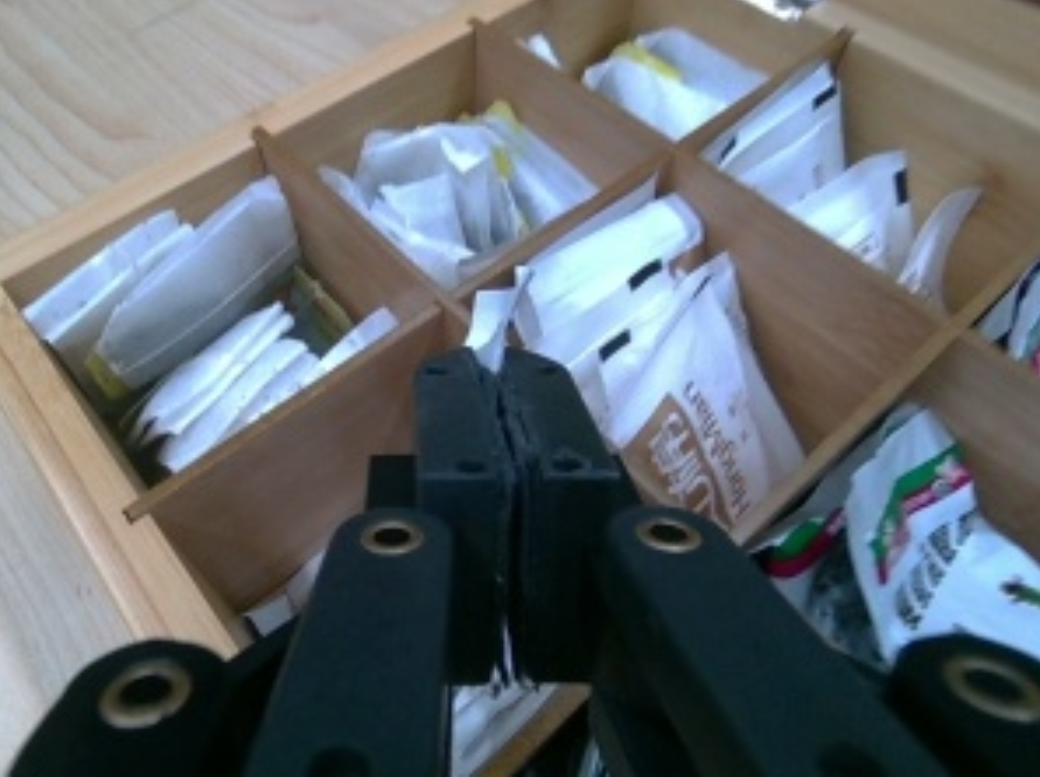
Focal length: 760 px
With the wooden box at (989, 85) as the reference, is the tea bag packet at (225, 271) to its left or right in the image? left
To get to the tea bag packet, does the wooden box at (989, 85) need to travel up or down in the frame? down
